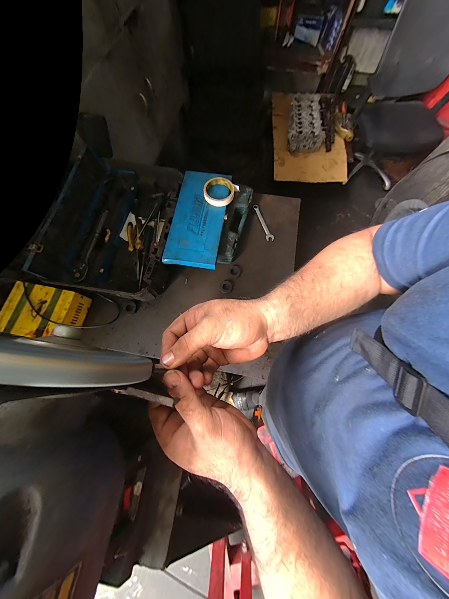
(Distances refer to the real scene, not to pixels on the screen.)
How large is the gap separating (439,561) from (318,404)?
0.127 m

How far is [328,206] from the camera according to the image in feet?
5.242

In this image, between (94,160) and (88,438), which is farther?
(94,160)

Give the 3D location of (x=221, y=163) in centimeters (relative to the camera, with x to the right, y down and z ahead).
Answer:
(-2.8, -125.0, 176.4)

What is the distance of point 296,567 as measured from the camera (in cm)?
16.4

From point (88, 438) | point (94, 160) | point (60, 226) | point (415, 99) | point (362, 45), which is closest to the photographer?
point (88, 438)

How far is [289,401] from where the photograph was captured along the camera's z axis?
0.936 ft

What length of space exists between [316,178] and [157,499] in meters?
1.739

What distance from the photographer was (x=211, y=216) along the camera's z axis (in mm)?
567

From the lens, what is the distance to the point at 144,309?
567 millimetres

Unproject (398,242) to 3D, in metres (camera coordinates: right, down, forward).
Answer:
(0.201, -0.065, 0.222)

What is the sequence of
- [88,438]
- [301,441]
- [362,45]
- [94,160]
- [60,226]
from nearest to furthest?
[88,438]
[301,441]
[60,226]
[94,160]
[362,45]

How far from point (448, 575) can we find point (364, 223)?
1994mm

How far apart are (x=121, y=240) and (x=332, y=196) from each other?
168.3 centimetres

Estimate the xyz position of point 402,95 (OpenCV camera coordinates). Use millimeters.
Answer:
(1194, -1373, 1288)

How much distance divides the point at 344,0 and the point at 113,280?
2.244 m

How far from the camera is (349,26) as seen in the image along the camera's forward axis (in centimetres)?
131.4

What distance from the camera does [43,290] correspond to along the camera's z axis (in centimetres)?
51.6

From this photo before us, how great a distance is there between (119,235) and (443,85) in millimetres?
2235

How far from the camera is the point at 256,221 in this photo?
0.657 m

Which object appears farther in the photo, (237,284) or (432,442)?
(237,284)

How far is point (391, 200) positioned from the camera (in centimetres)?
149.4

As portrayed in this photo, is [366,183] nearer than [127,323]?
No
